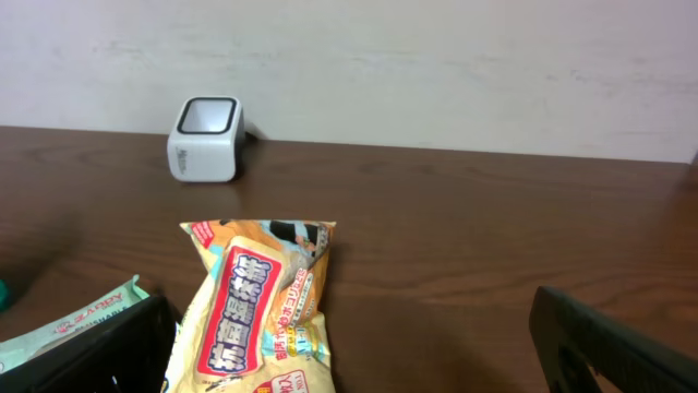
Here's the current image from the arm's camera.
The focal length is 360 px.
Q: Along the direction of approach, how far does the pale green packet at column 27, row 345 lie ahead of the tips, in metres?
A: 0.091
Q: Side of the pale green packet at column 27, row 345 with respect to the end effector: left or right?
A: left
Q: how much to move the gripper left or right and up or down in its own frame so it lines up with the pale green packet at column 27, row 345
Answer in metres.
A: left 0.204 / down 0.109
